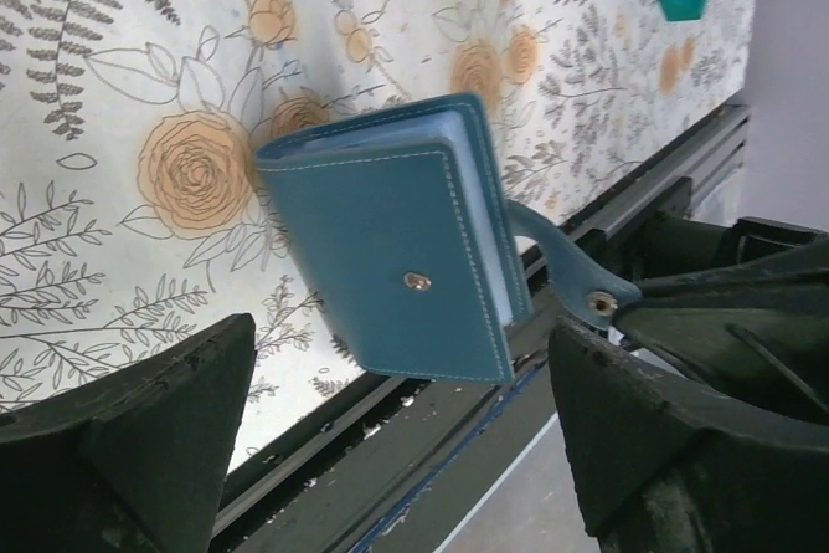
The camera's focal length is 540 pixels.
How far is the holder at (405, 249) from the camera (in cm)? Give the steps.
True size ~ 10.6 cm
Opposite edges: (362, 116), (507, 382)
Size in the image = sqrt((507 - 362)**2 + (382 - 116)**2) = 303 px
Depth = focal length * true size / size in the image = 540 * 10.6 / 303 = 18.9 cm
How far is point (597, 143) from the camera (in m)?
0.37
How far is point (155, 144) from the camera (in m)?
0.16
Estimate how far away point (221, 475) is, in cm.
12.5
